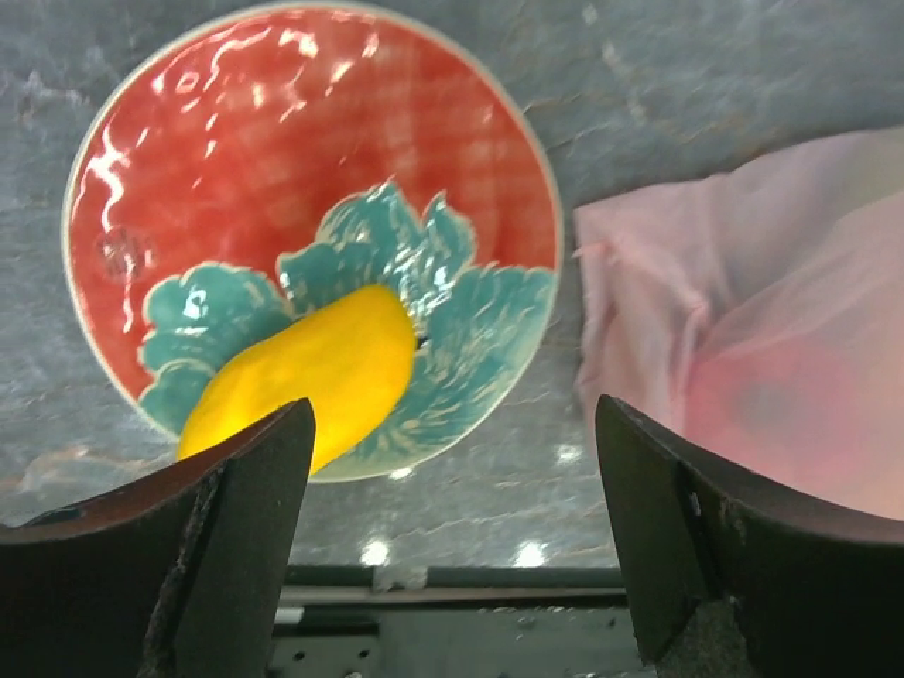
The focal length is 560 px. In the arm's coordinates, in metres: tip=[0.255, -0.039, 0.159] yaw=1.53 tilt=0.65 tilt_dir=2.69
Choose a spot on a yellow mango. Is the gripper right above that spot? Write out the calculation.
Yellow mango: pixel (343, 359)
Going straight down, the gripper lands at: (387, 318)
Offset right in the image: about -0.020 m
Offset up in the image: about -0.013 m
Image right, in the arm's axes = (cos(yaw), sin(yaw)) = (cos(1.53), sin(1.53)) = (0.041, 0.999)
Image up, in the arm's axes = (-sin(yaw), cos(yaw)) = (-0.999, 0.041)
Move = offset right * image right + offset up * image up = -0.020 * (0.041, 0.999) + (-0.013) * (-0.999, 0.041) = (0.012, -0.021) m
Goal = tip + move = (0.255, -0.039) + (0.012, -0.021) = (0.267, -0.060) m
Length of the move = sqrt(0.012^2 + (-0.021)^2) = 0.024 m
Lined up (within 0.02 m)? 0.024 >= 0.02, so no
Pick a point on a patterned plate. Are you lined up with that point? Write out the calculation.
Patterned plate: pixel (300, 154)
Going straight down, the gripper lands at: (387, 318)
Offset right in the image: about -0.030 m
Offset up in the image: about 0.071 m
Image right, in the arm's axes = (cos(yaw), sin(yaw)) = (cos(1.53), sin(1.53)) = (0.041, 0.999)
Image up, in the arm's axes = (-sin(yaw), cos(yaw)) = (-0.999, 0.041)
Move = offset right * image right + offset up * image up = -0.030 * (0.041, 0.999) + 0.071 * (-0.999, 0.041) = (-0.072, -0.027) m
Goal = tip + move = (0.255, -0.039) + (-0.072, -0.027) = (0.183, -0.066) m
Length of the move = sqrt((-0.072)^2 + (-0.027)^2) = 0.077 m
Lined up (within 0.02 m)? 0.077 >= 0.02, so no
